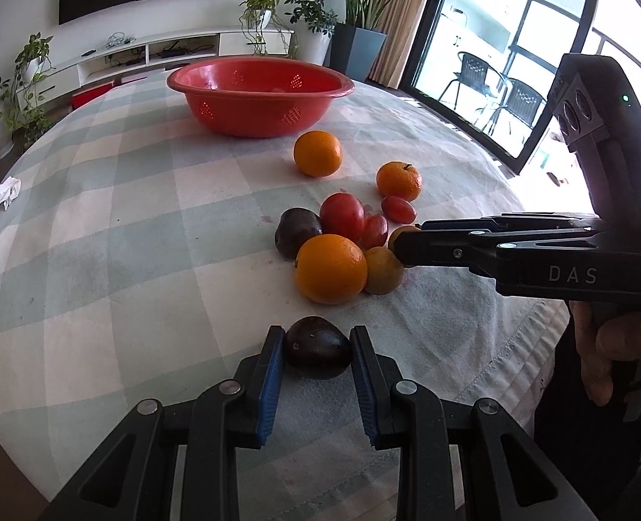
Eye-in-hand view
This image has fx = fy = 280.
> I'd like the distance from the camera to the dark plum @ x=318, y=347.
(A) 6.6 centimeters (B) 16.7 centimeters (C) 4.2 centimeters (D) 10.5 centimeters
D
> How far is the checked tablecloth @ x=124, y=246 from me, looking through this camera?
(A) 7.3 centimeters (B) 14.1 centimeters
B
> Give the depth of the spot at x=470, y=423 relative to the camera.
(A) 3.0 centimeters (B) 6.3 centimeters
B
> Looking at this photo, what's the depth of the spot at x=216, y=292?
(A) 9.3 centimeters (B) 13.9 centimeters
B
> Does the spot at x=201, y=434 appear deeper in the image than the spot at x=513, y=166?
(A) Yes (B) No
B
